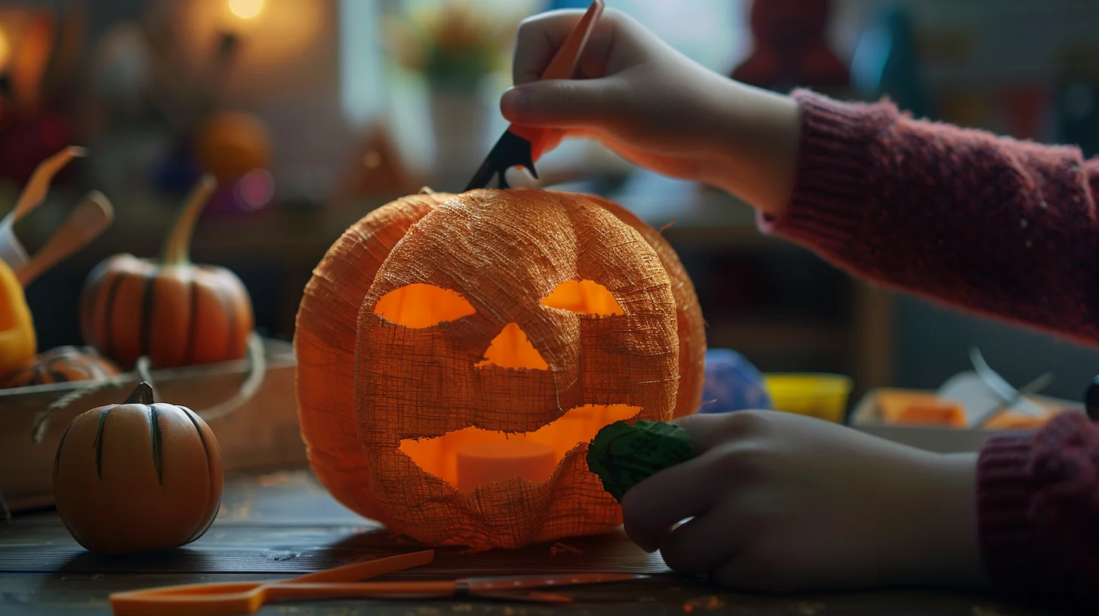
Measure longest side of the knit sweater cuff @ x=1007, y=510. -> 6.3 cm.
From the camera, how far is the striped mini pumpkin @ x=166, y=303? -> 86.1 cm.
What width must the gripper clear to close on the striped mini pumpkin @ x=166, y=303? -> 10.7 cm.
